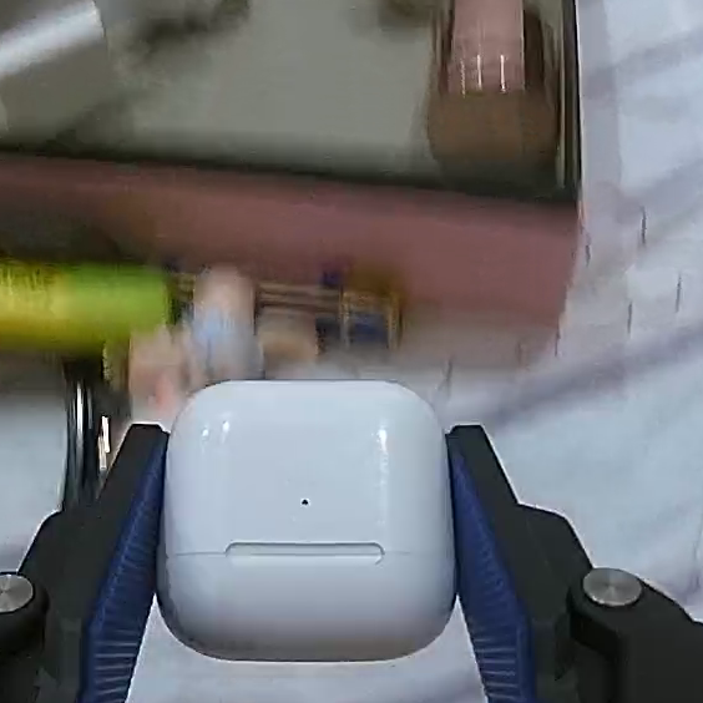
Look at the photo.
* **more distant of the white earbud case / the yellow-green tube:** yellow-green tube
